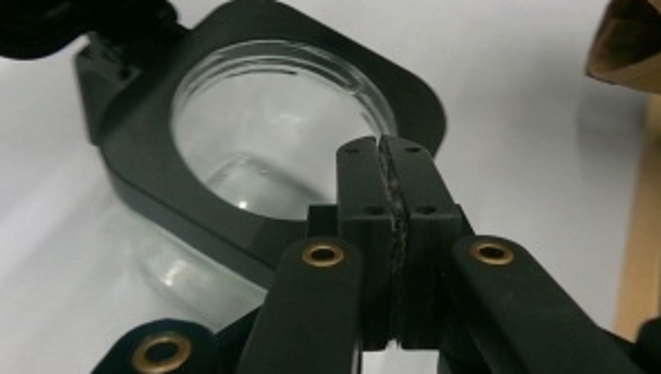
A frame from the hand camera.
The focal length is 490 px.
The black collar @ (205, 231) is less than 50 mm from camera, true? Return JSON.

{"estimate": false}

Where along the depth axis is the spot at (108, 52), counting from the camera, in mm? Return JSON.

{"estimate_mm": 125}

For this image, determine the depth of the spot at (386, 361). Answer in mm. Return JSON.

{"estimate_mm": 179}

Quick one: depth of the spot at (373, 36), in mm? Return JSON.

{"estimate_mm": 273}

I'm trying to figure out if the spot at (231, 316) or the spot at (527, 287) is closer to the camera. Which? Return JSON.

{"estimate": "spot at (527, 287)"}

